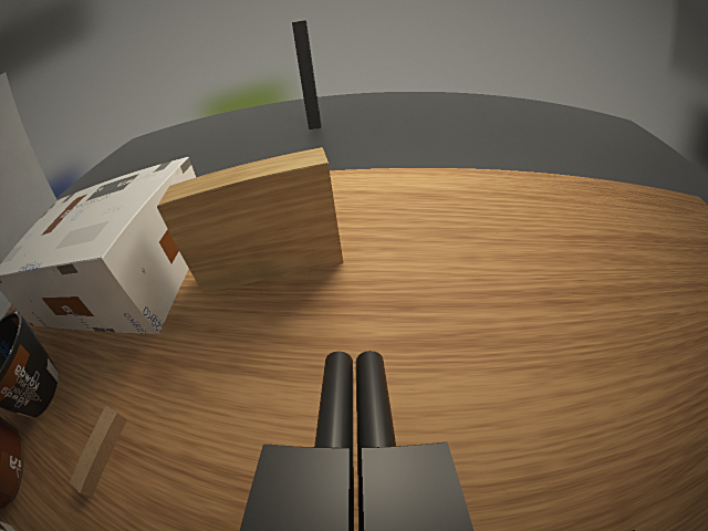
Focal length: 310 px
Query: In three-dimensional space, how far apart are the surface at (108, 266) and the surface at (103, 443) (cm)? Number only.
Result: 11.7
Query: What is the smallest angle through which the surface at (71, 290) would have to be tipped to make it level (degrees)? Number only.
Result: 90
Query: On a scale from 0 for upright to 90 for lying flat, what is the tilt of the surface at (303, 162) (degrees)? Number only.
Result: 89
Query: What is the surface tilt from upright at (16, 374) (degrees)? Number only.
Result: 8
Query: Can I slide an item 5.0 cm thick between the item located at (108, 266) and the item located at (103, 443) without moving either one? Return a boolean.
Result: True
